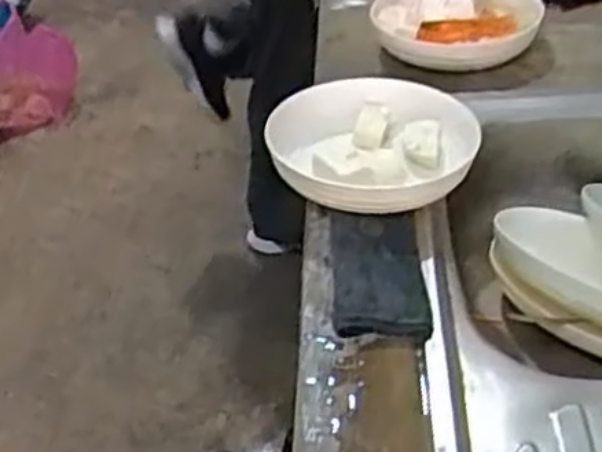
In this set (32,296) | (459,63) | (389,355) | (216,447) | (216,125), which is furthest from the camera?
(216,125)

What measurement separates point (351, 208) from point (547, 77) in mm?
341

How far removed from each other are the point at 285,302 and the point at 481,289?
1117 millimetres

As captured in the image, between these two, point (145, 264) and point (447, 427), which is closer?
point (447, 427)

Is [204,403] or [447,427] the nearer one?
[447,427]

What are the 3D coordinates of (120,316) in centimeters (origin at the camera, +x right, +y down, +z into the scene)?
(-41.1, 20.6, 200.9)

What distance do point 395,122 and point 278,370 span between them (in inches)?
43.91

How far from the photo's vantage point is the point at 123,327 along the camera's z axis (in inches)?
78.26

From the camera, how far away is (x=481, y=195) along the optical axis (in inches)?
37.38

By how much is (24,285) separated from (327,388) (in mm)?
1637

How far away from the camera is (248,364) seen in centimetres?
191.6

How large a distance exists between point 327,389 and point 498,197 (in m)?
0.390

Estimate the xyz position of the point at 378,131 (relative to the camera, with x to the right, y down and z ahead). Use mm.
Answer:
(75, -91, 862)

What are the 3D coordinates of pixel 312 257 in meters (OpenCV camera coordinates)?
(0.010, 0.027, 0.749)

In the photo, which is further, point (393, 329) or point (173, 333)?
point (173, 333)

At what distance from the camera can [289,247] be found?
209.3 centimetres

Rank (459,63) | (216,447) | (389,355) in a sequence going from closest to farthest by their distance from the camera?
1. (389,355)
2. (459,63)
3. (216,447)

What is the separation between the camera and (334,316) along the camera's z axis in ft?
2.266

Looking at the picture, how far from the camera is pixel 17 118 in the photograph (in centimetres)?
266.0

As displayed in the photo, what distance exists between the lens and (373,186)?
2.442 ft

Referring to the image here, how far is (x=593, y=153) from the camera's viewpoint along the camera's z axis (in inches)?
36.91

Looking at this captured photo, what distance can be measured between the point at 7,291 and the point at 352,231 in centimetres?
157.6

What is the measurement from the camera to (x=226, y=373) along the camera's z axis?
1905 mm
